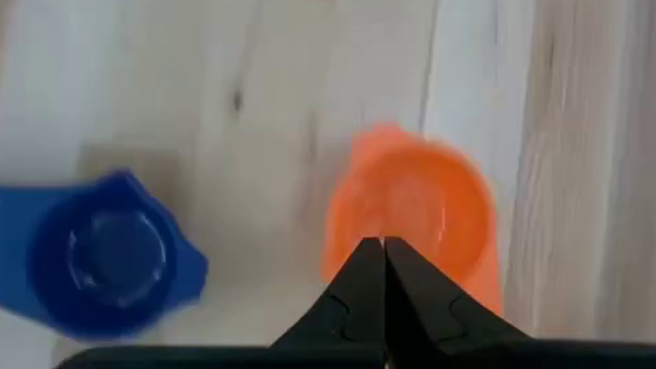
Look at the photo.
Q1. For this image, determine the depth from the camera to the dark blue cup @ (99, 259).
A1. 163 mm

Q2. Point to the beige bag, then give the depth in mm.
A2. not in the image

